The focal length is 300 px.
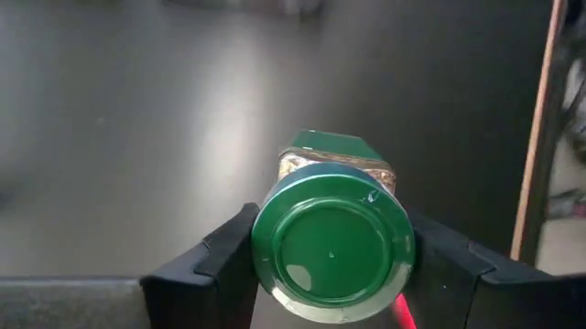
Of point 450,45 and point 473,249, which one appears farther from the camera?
point 450,45

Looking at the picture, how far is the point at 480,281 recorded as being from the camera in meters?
0.057

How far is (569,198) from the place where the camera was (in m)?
0.286

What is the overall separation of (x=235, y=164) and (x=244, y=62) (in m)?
0.103

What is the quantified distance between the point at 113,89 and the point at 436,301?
34.0cm

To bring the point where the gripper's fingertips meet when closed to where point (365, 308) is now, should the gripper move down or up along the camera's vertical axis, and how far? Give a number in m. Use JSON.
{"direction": "down", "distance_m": 0.020}

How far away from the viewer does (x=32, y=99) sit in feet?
1.001

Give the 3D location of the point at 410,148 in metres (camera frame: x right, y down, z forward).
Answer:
(0.113, -0.019, 0.292)

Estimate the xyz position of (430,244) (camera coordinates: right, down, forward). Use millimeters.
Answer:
(34, 19, 73)

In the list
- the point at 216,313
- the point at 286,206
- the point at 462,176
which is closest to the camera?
the point at 216,313

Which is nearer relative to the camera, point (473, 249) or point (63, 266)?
point (473, 249)

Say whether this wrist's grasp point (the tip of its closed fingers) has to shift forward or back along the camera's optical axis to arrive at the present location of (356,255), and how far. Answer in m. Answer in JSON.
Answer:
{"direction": "back", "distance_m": 0.032}

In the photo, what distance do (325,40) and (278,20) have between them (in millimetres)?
51

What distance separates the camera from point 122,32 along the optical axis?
30.1 centimetres

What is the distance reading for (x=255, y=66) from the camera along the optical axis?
297mm

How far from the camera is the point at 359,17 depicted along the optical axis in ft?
0.963

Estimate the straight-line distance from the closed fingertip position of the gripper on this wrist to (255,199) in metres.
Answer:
0.194

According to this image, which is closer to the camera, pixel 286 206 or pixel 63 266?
pixel 286 206

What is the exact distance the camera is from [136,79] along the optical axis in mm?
301

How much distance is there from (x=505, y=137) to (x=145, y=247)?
377 mm

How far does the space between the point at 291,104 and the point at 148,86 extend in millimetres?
148

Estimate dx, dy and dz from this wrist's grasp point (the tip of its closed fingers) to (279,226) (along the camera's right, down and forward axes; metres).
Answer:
(-0.014, -0.004, -0.032)

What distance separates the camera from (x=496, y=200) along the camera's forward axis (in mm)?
288

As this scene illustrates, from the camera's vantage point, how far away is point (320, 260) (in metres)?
0.078

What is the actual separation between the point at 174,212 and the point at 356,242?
263mm

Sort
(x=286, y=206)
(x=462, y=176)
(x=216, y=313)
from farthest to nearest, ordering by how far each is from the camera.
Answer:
(x=462, y=176) → (x=286, y=206) → (x=216, y=313)

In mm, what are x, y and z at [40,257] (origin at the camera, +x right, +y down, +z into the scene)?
(-265, 93, 304)
